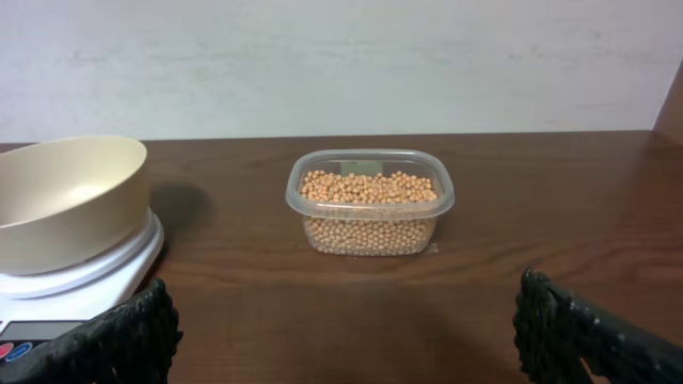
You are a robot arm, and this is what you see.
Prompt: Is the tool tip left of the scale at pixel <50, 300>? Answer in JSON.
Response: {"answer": false}

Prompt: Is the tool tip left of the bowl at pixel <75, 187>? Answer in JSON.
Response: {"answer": false}

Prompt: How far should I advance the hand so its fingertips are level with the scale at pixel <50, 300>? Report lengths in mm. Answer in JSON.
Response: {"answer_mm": 147}

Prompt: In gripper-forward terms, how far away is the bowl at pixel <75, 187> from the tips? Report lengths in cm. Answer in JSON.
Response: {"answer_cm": 27.0}

